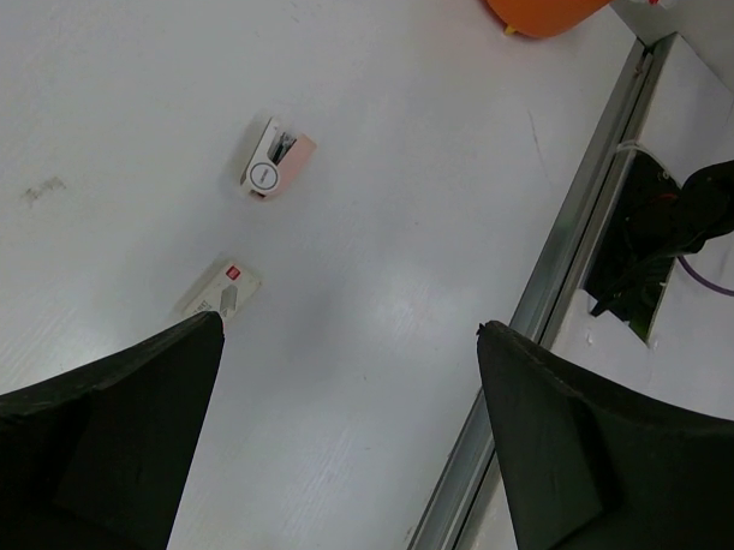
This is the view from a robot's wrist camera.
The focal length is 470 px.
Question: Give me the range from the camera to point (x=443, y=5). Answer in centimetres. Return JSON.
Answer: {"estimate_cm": 47.0}

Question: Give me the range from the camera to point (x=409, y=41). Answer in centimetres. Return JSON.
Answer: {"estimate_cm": 44.8}

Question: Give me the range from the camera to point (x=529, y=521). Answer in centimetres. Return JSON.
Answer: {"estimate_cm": 10.2}

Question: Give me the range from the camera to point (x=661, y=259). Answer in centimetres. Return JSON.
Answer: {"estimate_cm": 56.2}

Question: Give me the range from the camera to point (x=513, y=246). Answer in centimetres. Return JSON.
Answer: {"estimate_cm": 47.8}

